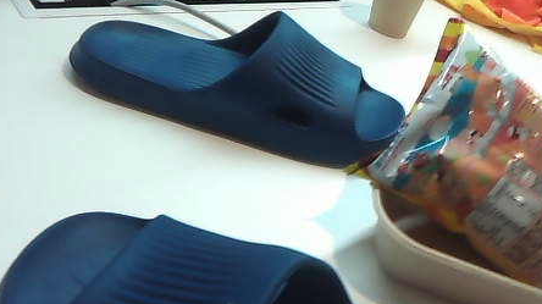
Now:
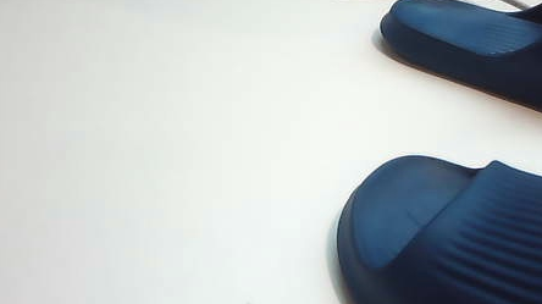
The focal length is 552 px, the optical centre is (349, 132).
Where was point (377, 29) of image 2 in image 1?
[67, 58]
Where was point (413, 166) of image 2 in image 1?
[82, 225]
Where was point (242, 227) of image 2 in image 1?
out of view
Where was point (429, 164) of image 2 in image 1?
[99, 220]
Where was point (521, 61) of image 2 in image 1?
[211, 96]
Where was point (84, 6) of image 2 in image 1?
out of view
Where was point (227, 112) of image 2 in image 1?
out of view
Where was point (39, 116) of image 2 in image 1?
out of view
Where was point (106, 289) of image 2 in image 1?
out of view
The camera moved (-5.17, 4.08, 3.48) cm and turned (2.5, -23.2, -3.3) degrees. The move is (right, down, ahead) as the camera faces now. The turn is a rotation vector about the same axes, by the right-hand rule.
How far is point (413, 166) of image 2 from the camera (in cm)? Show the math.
In image 1: (82, 225)
Lens distortion: small
Corrected for the turn = (82, 225) rotated by (-2.5, 23.2, 3.3) degrees = (318, 232)
Disparity in x = 318 − 413 = -95 px
Pixels from centre = 318 − 349 = -31 px
Depth = (focal length × move right − pixels from centre × move ahead) ÷ disparity = (552 × (-5.17) − (-31) × 3.48) ÷ (-95) = (-2853.84 − (-107.88)) ÷ (-95) = -2745.96 ÷ (-95) = 28.9 cm
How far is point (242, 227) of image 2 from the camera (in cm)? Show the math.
In image 1: out of view, so can't triangulate
Depth ≈ 28.1 cm
